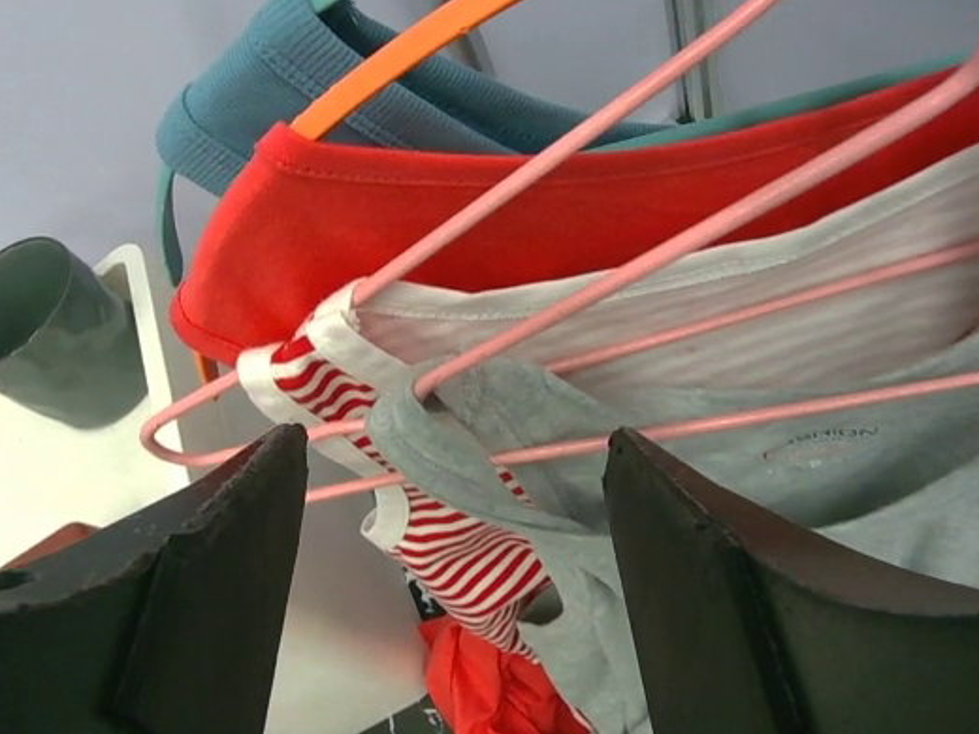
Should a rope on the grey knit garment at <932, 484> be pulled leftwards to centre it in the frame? yes
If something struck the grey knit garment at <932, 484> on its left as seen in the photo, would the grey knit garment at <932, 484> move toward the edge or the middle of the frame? the edge
